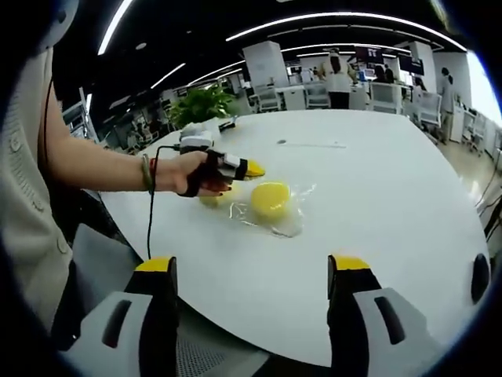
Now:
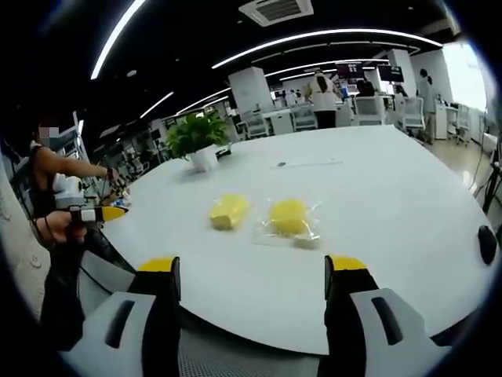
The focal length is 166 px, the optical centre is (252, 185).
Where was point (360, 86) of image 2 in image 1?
[378, 72]
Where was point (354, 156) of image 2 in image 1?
[360, 142]
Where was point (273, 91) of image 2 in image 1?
[289, 66]
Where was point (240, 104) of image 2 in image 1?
[254, 77]
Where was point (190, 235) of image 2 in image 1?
[180, 209]
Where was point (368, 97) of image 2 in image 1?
[385, 84]
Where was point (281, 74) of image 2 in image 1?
[299, 50]
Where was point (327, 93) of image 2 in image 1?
[340, 74]
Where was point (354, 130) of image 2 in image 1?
[366, 115]
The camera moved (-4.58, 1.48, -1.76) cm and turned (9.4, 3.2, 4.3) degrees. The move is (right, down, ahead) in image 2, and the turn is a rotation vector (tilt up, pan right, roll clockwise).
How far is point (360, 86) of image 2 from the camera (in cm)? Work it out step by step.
Same point in image 1: (378, 72)
Lens distortion: too large to triangulate
Estimated depth ≈ 206.0 cm
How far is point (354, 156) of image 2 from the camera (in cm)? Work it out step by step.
Same point in image 1: (360, 142)
Lens distortion: too large to triangulate
Estimated depth ≈ 54.5 cm
